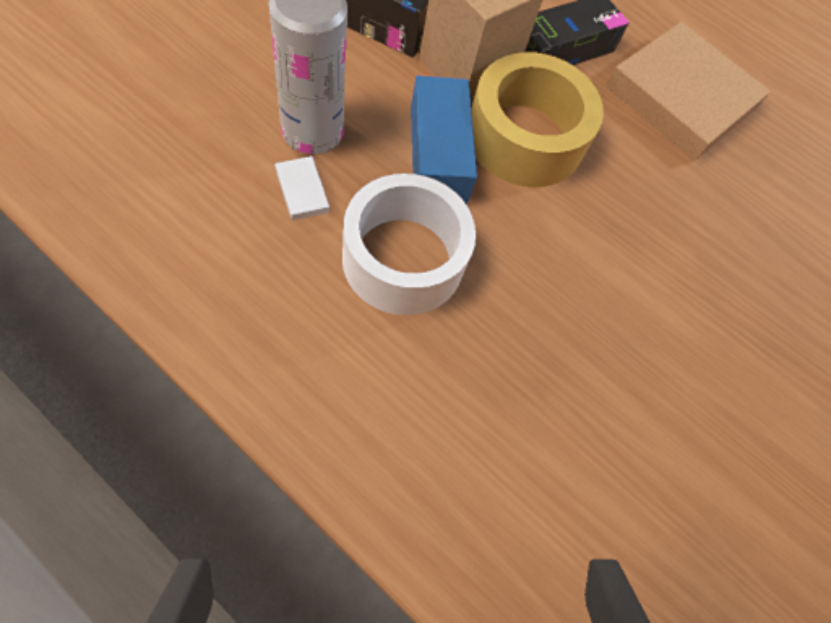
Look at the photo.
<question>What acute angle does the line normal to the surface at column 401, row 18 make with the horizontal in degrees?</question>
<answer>0</answer>
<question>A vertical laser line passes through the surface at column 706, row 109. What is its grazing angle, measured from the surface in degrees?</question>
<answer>90</answer>
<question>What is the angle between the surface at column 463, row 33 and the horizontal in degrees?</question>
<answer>90</answer>
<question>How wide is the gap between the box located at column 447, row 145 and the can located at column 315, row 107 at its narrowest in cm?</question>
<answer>6</answer>
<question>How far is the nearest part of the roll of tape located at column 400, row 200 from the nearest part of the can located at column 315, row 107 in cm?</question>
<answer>7</answer>
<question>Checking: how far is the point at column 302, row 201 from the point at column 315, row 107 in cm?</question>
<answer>7</answer>
